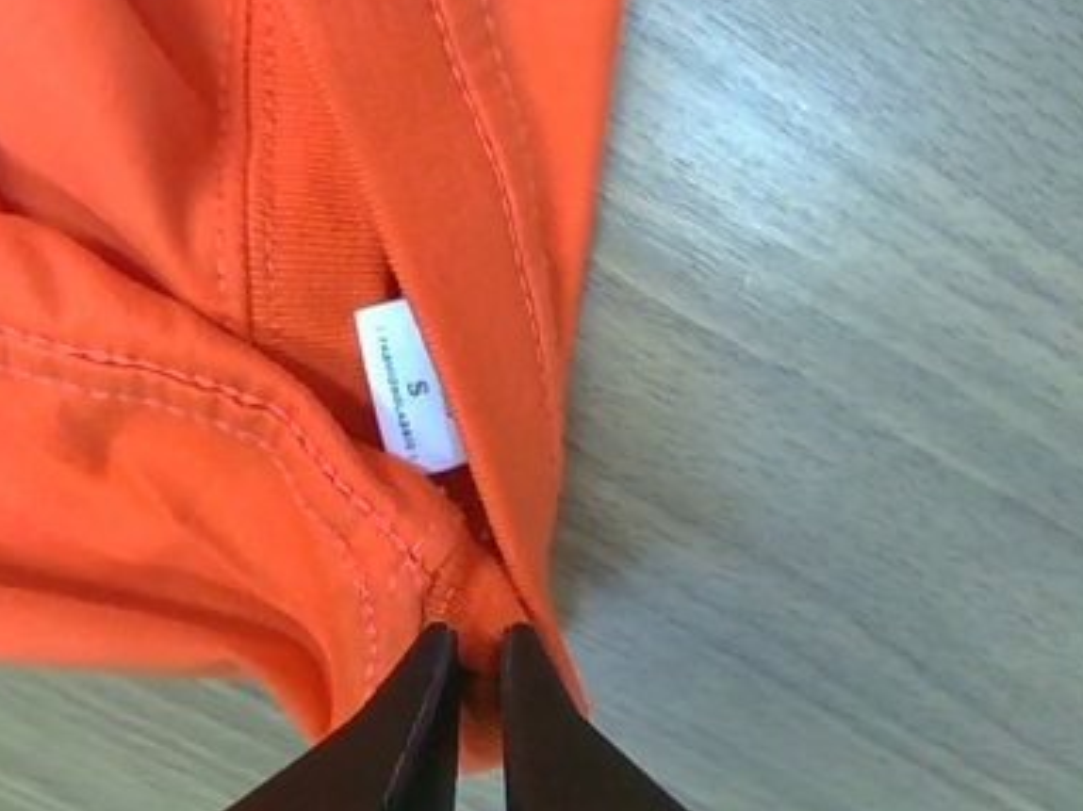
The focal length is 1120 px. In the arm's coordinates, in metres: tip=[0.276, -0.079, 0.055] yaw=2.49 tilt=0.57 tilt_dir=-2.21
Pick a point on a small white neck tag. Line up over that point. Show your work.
Small white neck tag: pixel (419, 433)
Spot straight below the gripper: (486, 573)
Error right in the image ≈ -0.009 m
Error up in the image ≈ 0.022 m
Image right, in the arm's axes = (cos(yaw), sin(yaw)) = (cos(2.49), sin(2.49)) = (-0.795, 0.606)
Image up, in the arm's axes = (-sin(yaw), cos(yaw)) = (-0.606, -0.795)
Move = error right × image right + error up × image up = -0.009 × (-0.795, 0.606) + 0.022 × (-0.606, -0.795) = (-0.006, -0.023) m
Goal = tip + move = (0.276, -0.079) + (-0.006, -0.023) = (0.270, -0.102) m
Length of the move = √((-0.006)² + (-0.023)²) = 0.024 m
Lined up before moving (within 0.02 m)? 0.024 ≥ 0.02, so no
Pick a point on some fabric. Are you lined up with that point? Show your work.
Fabric: pixel (32, 142)
Spot straight below the gripper: (486, 573)
Error right in the image ≈ -0.068 m
Error up in the image ≈ 0.065 m
Image right, in the arm's axes = (cos(yaw), sin(yaw)) = (cos(2.49), sin(2.49)) = (-0.795, 0.606)
Image up, in the arm's axes = (-sin(yaw), cos(yaw)) = (-0.606, -0.795)
Move = error right × image right + error up × image up = -0.068 × (-0.795, 0.606) + 0.065 × (-0.606, -0.795) = (0.015, -0.093) m
Goal = tip + move = (0.276, -0.079) + (0.015, -0.093) = (0.291, -0.172) m
Length of the move = √(0.015² + (-0.093)²) = 0.094 m
Lined up (within 0.02 m)? 0.094 ≥ 0.02, so no
